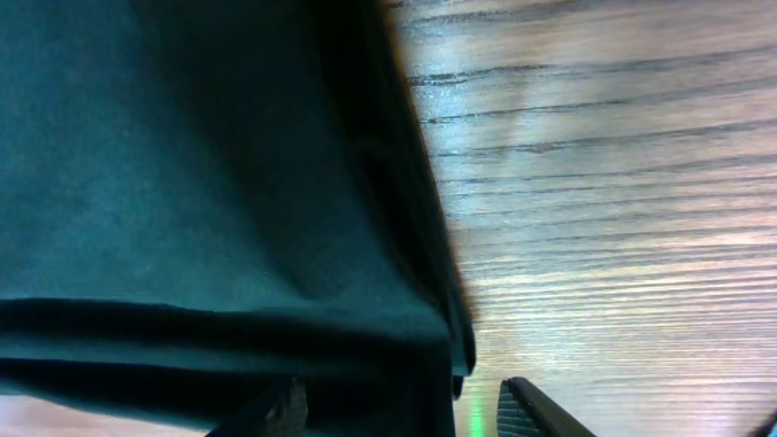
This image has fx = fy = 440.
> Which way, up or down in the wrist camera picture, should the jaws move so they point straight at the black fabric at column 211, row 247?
up
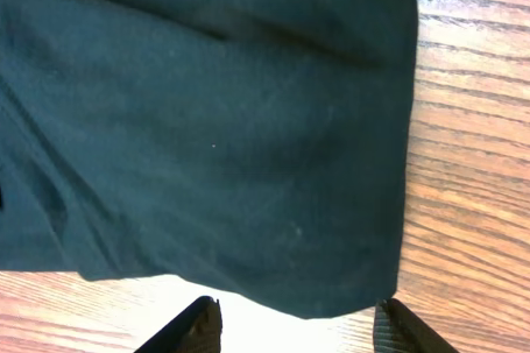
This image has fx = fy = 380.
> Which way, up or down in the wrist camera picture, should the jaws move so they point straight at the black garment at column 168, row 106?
up
